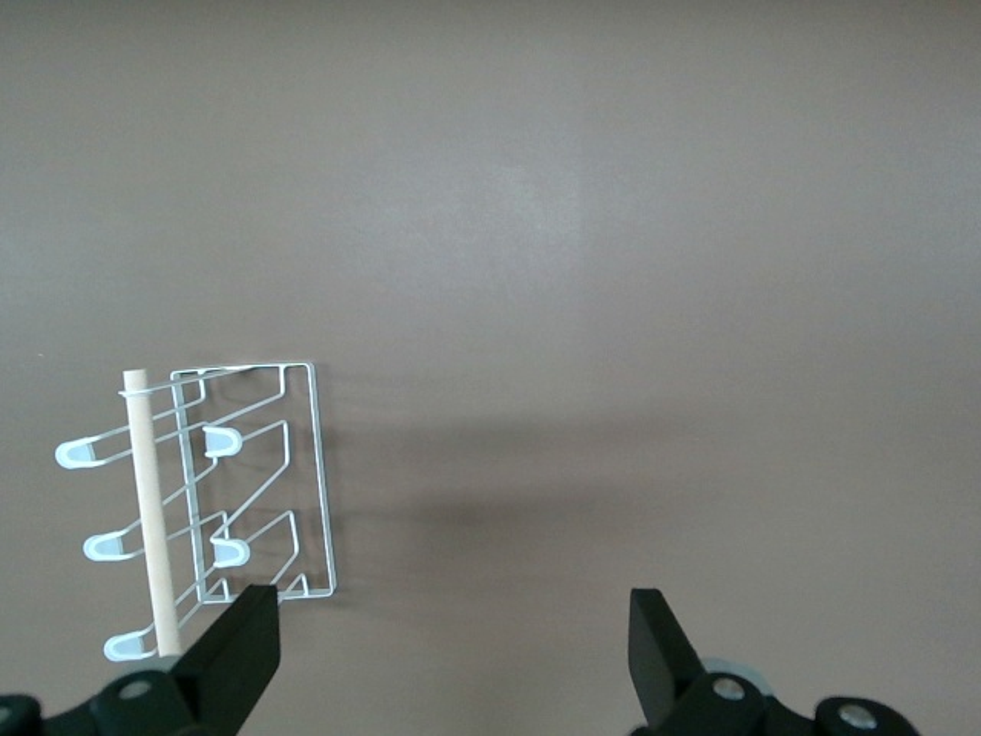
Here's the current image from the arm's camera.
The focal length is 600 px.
<question>how much further does the gripper need to advance to be level with the drying rack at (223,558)
Report lengths in centimetres. Digits only.</question>
<answer>25.7</answer>
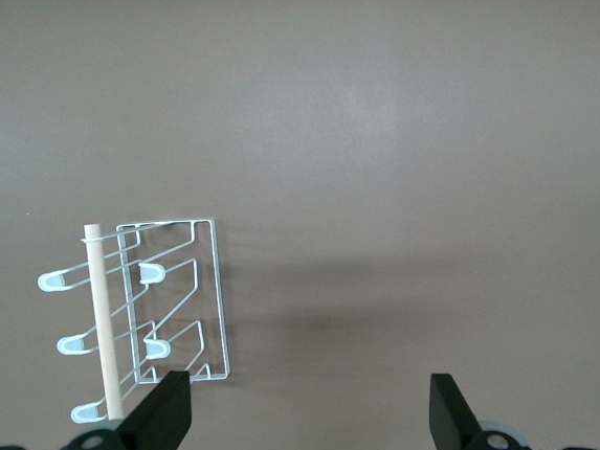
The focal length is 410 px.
<question>how much further does the gripper need to advance to be level with the drying rack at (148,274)
Report lengths in centimetres. Digits only.</question>
<answer>24.3</answer>
